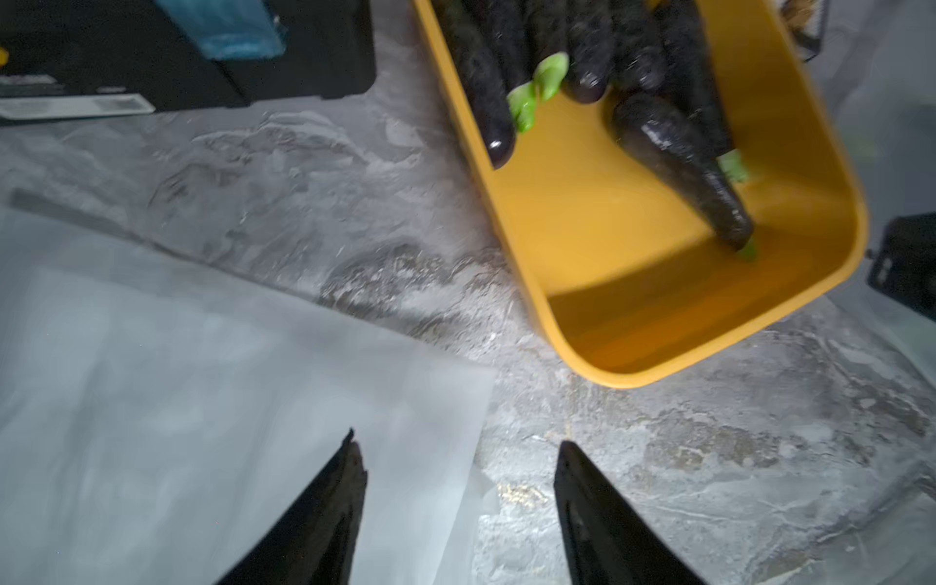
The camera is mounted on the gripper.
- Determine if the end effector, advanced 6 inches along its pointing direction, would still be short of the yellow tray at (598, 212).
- yep
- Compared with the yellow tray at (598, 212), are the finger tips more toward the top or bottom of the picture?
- bottom
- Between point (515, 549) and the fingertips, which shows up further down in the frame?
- point (515, 549)
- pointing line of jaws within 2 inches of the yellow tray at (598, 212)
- nope
